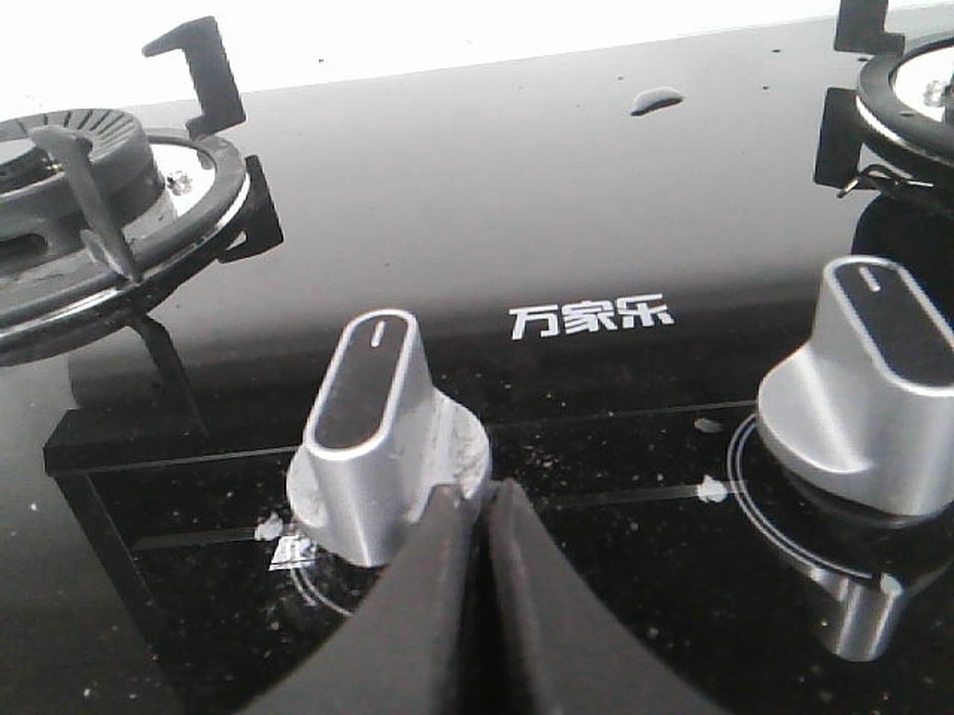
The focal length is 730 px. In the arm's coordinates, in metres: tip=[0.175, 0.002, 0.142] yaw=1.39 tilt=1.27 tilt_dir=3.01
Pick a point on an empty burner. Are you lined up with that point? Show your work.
Empty burner: pixel (90, 195)
Where the gripper would land if lowered straight down: (496, 657)
Error right in the picture ~ -0.131 m
Error up in the picture ~ 0.152 m
Picture right, in the arm's axes = (cos(yaw), sin(yaw)) = (cos(1.39), sin(1.39)) = (0.180, 0.984)
Picture up, in the arm's axes = (-sin(yaw), cos(yaw)) = (-0.984, 0.180)
Move = error right * picture right + error up * picture up = -0.131 * (0.180, 0.984) + 0.152 * (-0.984, 0.180) = (-0.173, -0.102) m
New position = tip + move = (0.175, 0.002) + (-0.173, -0.102) = (0.002, -0.100) m
Length of the move = sqrt((-0.173)**2 + (-0.102)**2) = 0.201 m
Lined up (within 0.02 m)? 0.201 >= 0.02, so no
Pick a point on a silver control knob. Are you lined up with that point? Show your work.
Silver control knob: pixel (380, 432)
Where the gripper would land if lowered straight down: (496, 657)
Error right in the picture ~ -0.017 m
Error up in the picture ~ 0.019 m
Picture right, in the arm's axes = (cos(yaw), sin(yaw)) = (cos(1.39), sin(1.39)) = (0.180, 0.984)
Picture up, in the arm's axes = (-sin(yaw), cos(yaw)) = (-0.984, 0.180)
Move = error right * picture right + error up * picture up = -0.017 * (0.180, 0.984) + 0.019 * (-0.984, 0.180) = (-0.022, -0.013) m
New position = tip + move = (0.175, 0.002) + (-0.022, -0.013) = (0.153, -0.011) m
Length of the move = sqrt((-0.022)**2 + (-0.013)**2) = 0.026 m
Lined up (within 0.02 m)? 0.026 >= 0.02, so no
